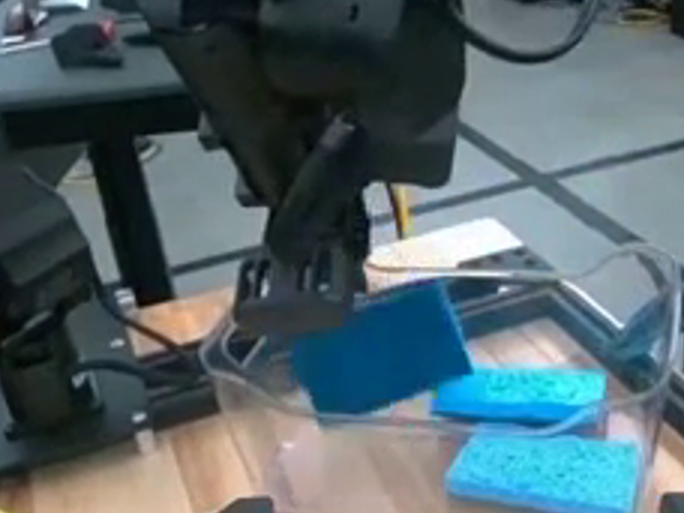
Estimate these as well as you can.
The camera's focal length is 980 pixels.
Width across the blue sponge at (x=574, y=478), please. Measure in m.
About 0.040 metres across.

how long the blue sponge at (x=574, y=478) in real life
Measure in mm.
103 millimetres.

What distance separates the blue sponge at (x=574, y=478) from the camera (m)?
0.537 metres from the camera.

